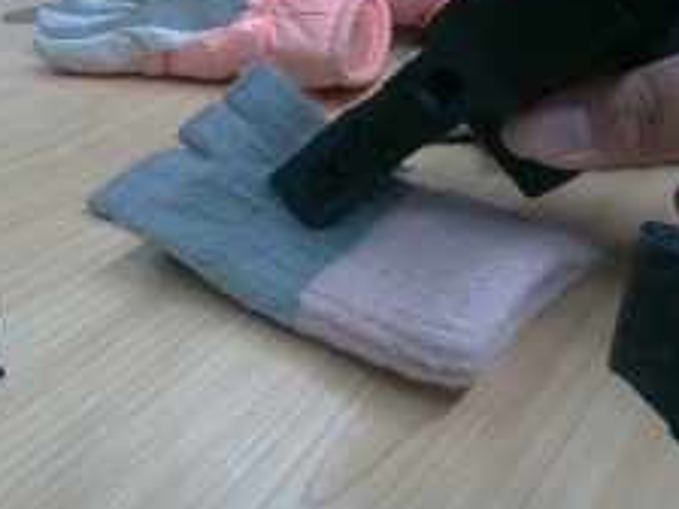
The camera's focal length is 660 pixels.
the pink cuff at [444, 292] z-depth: 0.179 m
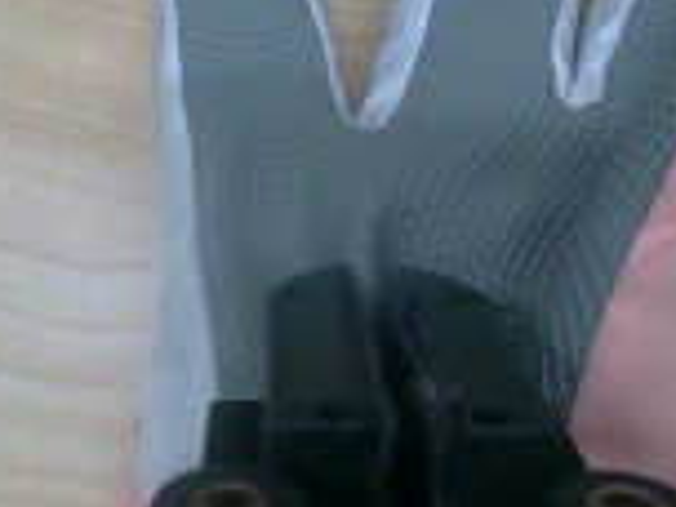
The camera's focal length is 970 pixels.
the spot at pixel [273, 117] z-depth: 0.131 m
